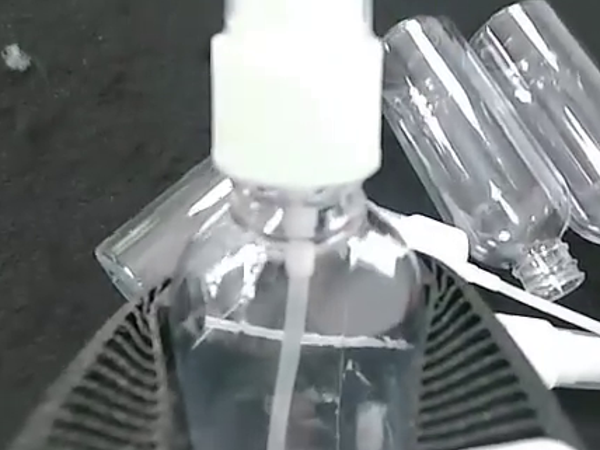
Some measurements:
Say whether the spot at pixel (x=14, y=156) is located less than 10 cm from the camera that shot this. No
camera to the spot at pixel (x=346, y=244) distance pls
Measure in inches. 3.9 in
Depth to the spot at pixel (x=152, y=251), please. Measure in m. 0.206 m
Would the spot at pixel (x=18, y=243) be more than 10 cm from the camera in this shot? Yes
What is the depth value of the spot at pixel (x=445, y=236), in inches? 8.3 in
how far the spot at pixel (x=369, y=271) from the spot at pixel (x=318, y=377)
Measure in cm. 1.9 cm
